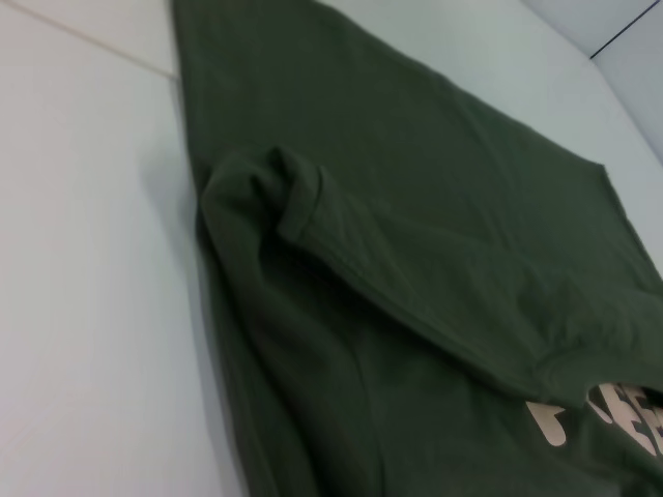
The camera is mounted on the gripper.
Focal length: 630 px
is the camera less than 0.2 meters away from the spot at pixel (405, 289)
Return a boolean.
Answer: False
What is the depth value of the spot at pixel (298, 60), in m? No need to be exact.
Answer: 0.38 meters.
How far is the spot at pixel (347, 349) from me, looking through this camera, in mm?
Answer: 258 millimeters.
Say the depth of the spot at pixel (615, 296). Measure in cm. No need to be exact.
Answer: 49 centimeters.
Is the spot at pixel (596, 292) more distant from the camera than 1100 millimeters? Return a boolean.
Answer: False
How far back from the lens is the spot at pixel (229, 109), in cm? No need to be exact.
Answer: 31 centimeters.
